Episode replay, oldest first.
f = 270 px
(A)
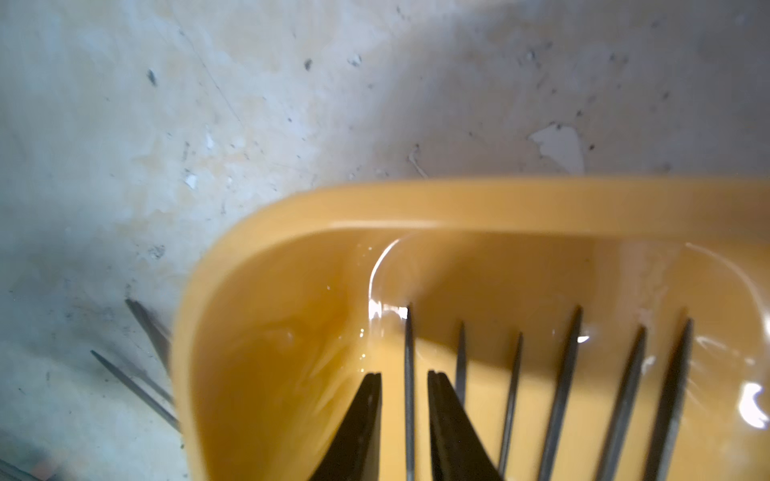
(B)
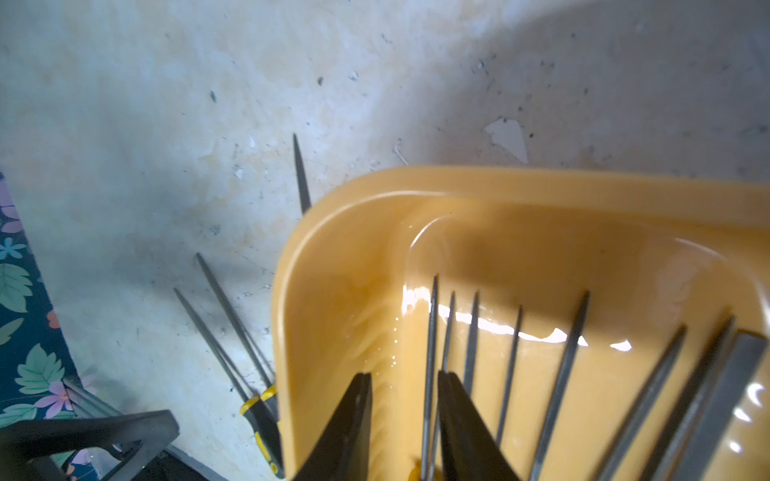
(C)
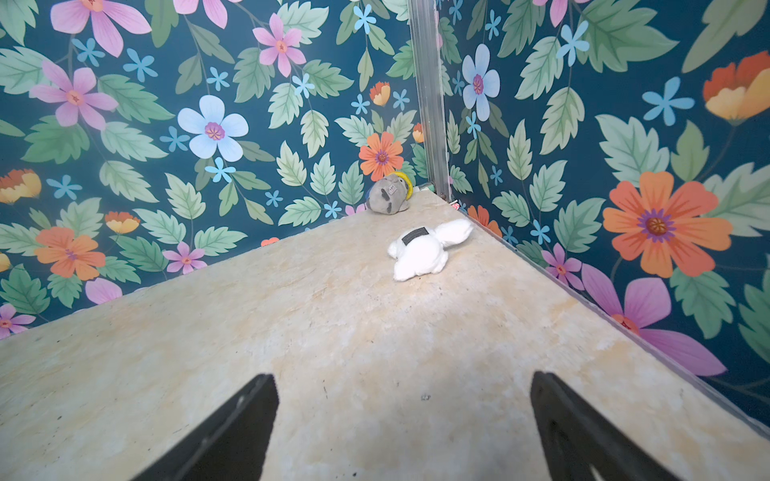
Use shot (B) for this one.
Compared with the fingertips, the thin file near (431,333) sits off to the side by 1.7cm to the right.
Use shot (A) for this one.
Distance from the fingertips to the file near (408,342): 2.0cm.
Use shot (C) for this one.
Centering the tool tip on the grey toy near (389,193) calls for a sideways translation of 1.3cm to the left.
